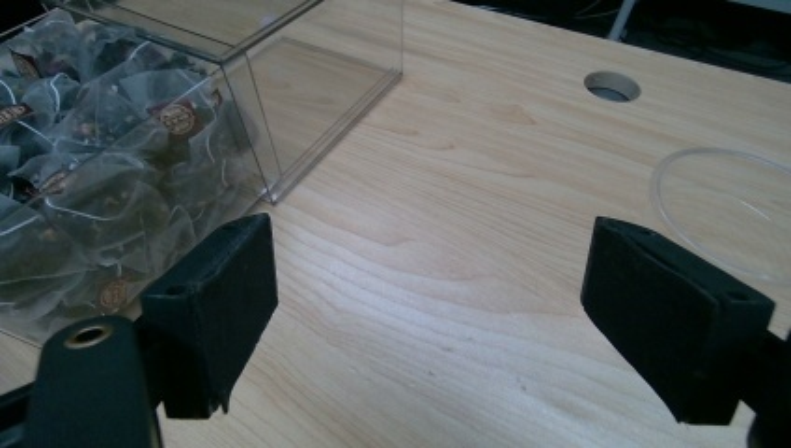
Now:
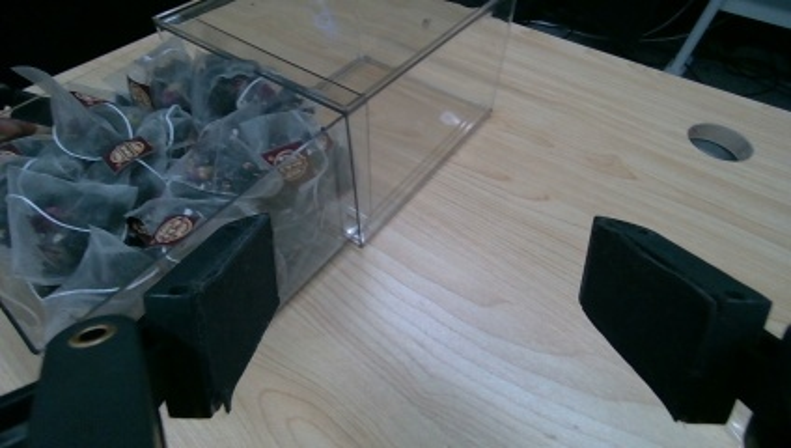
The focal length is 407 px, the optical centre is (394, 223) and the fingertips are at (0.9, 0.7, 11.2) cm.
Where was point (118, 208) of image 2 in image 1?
[2, 168]
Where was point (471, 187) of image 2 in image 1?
[380, 143]
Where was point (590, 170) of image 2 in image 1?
[493, 120]
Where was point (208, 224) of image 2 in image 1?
[86, 172]
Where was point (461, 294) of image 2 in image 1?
[368, 236]
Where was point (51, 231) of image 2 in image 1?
out of view
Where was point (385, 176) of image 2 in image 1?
[297, 140]
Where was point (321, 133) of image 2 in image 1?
[214, 93]
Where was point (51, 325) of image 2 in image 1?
out of view
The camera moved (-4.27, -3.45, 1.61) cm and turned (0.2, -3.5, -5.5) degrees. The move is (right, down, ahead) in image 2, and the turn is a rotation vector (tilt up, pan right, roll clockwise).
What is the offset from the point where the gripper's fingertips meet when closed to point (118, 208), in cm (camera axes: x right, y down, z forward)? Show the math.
Match in image 1: (2, 168)
Lens distortion: small
With the camera's turn undone = (2, 168) rotated by (-0.2, 3.5, 5.5) degrees = (54, 138)
Disparity in y = 138 − 208 = -70 px
Pixels from centre = 138 − 223 = -85 px
Depth = (focal length × move down − pixels from centre × move ahead) ÷ disparity = (407 × (-3.45) − (-85) × 1.61) ÷ (-70) = (-1404.15 − (-136.85)) ÷ (-70) = -1267.3 ÷ (-70) = 18.1 cm
Right of the camera = (x − centre x) × depth ÷ focal length = (118 − 394) × 18.1 ÷ 407 = -12.3 cm
Down from the camera = (y − centre y) × depth ÷ focal length = (208 − 223) × 18.1 ÷ 407 = -0.7 cm
From the fingertips = (right, down, depth) − fingertips = (-12.3, -0.7, 18.1) − (0.9, 0.7, 11.2) = (-13.2, -1.4, 6.9) cm
Would closing now pinch that exact spot? no
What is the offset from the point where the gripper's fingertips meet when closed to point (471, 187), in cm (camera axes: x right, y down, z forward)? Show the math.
Match in image 1: (380, 143)
Lens distortion: small
With the camera's turn undone = (380, 143) rotated by (-0.2, 3.5, 5.5) degrees = (412, 145)
Disparity in x = 412 − 471 = -59 px
Pixels from centre = 412 − 394 = 18 px
Depth = (focal length × move right − pixels from centre × move ahead) ÷ disparity = (407 × (-4.27) − 18 × 1.61) ÷ (-59) = (-1737.89 − 28.98) ÷ (-59) = -1766.87 ÷ (-59) = 29.9 cm
Right of the camera = (x − centre x) × depth ÷ focal length = (471 − 394) × 29.9 ÷ 407 = 5.7 cm
Down from the camera = (y − centre y) × depth ÷ focal length = (187 − 223) × 29.9 ÷ 407 = -2.6 cm
From the fingertips = (right, down, depth) − fingertips = (5.7, -2.6, 29.9) − (0.9, 0.7, 11.2) = (4.8, -3.3, 18.7) cm
Would closing now pinch that exact spot? no
